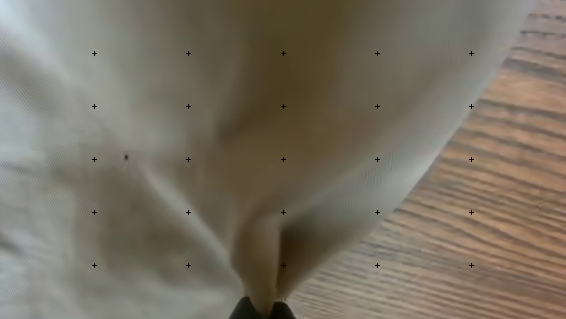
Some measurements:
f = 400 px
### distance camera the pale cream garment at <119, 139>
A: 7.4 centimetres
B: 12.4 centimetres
B

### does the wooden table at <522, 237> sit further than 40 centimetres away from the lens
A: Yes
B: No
B

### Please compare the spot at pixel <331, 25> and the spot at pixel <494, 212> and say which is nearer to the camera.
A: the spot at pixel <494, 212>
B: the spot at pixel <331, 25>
B

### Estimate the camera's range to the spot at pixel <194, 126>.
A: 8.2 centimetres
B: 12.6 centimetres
B

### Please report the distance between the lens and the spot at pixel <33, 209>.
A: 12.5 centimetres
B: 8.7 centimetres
A

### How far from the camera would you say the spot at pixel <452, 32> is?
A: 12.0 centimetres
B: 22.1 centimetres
A

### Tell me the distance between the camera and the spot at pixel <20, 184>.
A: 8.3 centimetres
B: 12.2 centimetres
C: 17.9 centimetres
B

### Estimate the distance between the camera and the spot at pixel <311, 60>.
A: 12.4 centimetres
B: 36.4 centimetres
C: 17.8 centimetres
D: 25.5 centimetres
A

